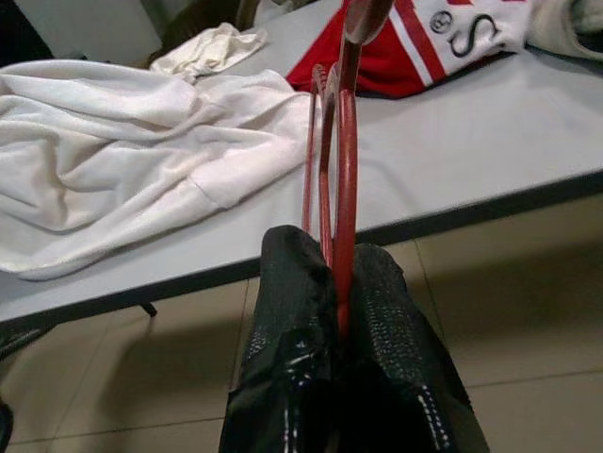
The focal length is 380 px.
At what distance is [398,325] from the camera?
61 mm

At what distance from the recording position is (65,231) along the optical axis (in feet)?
0.936

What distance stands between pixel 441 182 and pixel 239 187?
130 mm

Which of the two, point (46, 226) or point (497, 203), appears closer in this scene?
point (497, 203)

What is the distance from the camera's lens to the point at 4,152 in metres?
0.280

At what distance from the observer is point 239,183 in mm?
261

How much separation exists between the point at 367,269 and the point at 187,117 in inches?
10.20

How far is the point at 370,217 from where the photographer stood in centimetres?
20.5

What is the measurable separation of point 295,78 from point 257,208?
18.8cm

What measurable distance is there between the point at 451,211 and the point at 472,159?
0.136 ft

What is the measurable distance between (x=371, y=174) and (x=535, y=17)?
153 millimetres

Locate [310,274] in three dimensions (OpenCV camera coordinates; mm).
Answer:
(2, 9, 67)

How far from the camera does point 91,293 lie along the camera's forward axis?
23.7 centimetres

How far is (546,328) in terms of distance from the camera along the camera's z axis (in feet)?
2.775

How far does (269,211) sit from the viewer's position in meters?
0.239

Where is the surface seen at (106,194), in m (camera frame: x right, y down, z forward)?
(-0.148, -0.021, 0.288)

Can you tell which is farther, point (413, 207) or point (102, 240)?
point (102, 240)

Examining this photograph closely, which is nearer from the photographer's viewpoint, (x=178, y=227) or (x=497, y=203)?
(x=497, y=203)

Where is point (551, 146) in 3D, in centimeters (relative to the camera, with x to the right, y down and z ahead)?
(12.9, -3.9, 19.6)

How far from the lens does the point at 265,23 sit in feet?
2.348

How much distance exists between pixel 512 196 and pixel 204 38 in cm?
61.7
